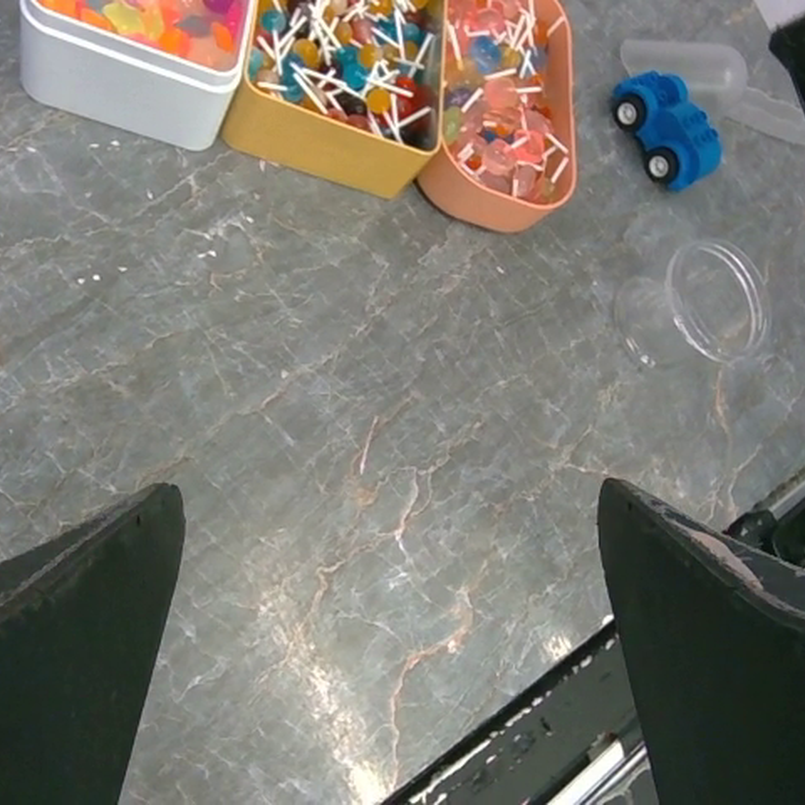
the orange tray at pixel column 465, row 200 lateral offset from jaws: 4.6 cm to the right
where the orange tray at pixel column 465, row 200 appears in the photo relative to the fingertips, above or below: above
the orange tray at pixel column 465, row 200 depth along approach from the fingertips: 29.4 cm
